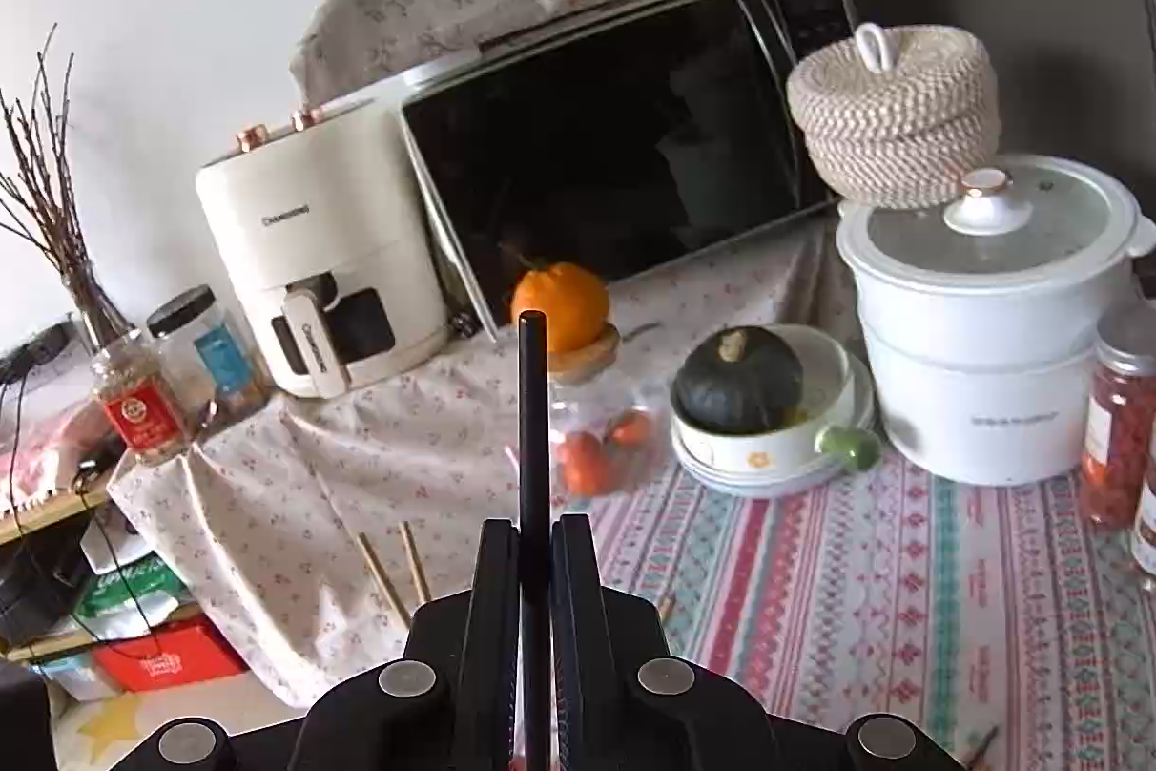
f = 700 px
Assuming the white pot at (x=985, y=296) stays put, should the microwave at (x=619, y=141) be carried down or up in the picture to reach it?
down
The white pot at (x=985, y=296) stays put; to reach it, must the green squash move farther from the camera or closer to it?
closer
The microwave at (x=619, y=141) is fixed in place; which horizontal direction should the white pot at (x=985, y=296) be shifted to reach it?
left
